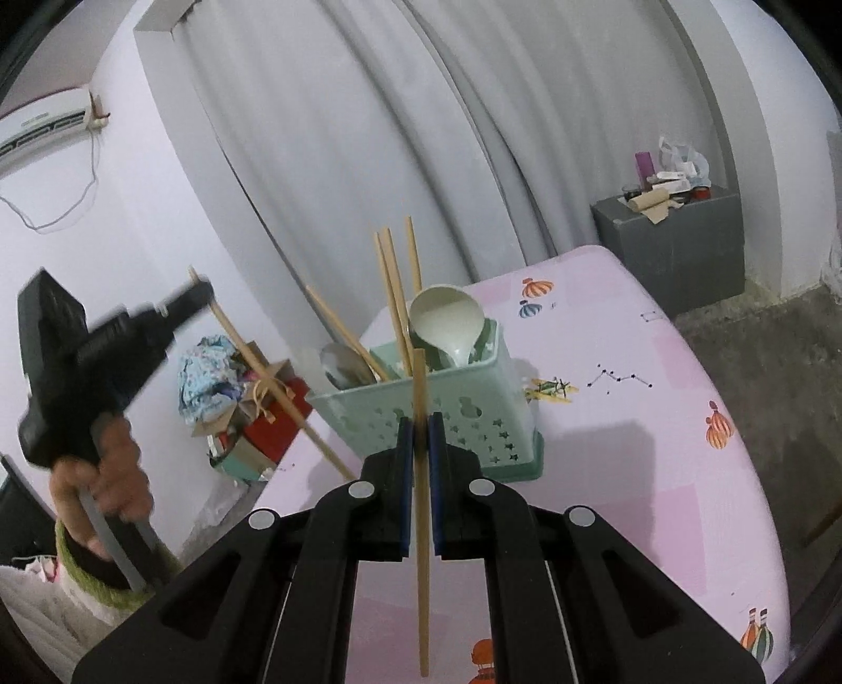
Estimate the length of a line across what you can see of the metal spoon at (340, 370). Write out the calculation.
Physical size ≈ 3.4 cm
Edge pixels: (328, 379), (361, 357)
Size in pixels = √((361 − 328)² + (379 − 357)²) = 40 px
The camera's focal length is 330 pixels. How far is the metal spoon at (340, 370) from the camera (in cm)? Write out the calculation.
Distance from the camera = focal length × physical size / size in pixels = 330 × 3.4 / 40 = 28.1 cm
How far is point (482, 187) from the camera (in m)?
0.965
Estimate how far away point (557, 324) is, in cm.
44.1
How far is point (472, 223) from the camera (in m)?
1.039
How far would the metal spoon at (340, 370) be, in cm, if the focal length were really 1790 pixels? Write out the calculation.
Distance from the camera = focal length × physical size / size in pixels = 1790 × 3.4 / 40 = 152.2 cm
